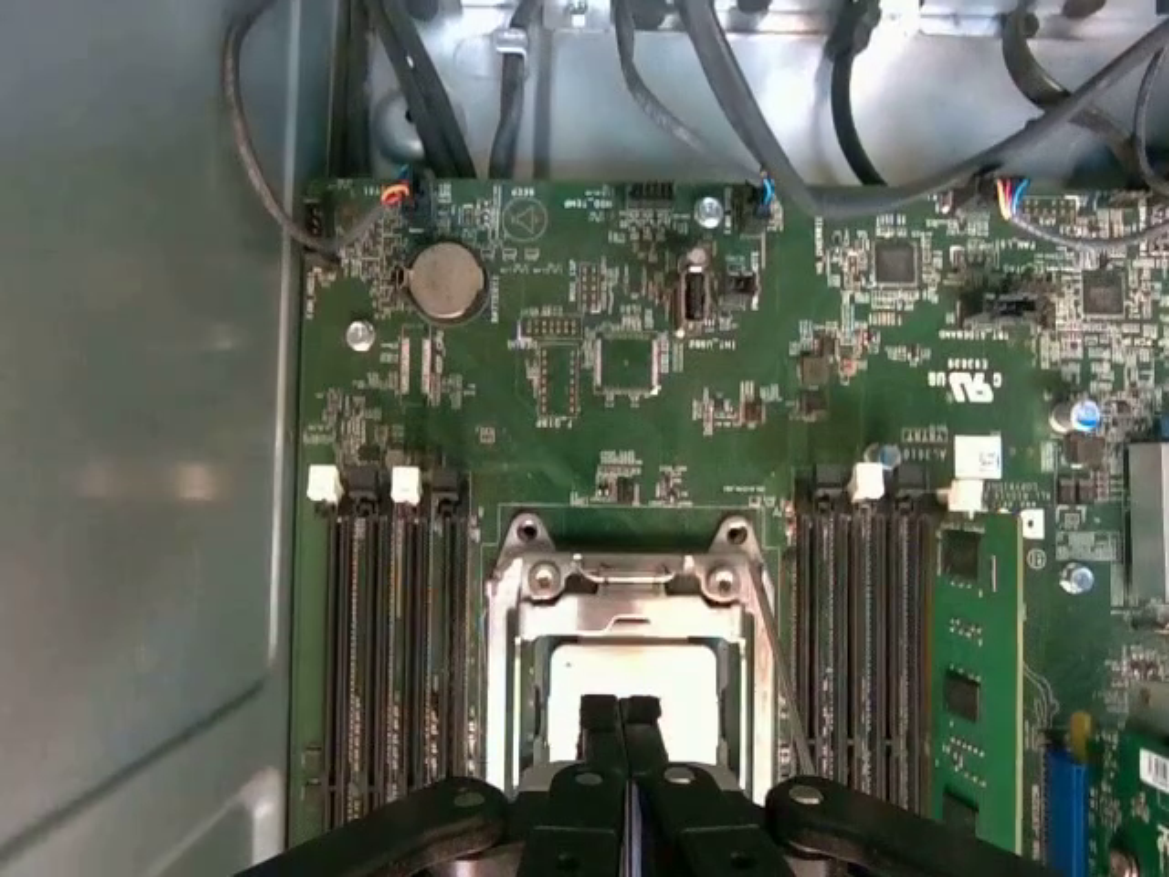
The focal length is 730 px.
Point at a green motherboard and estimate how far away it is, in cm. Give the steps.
Location: (663, 357)
Endpoints: (296, 514), (1128, 535)
Apparent size = √((1128 - 296)² + (535 - 514)²) = 832 px
True size ≈ 22.6 cm
Depth = focal length · true size / apparent size = 730 · 22.6 / 832 = 19.8 cm
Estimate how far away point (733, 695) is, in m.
0.19
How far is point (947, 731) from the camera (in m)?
0.18
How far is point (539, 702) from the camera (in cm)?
19.0
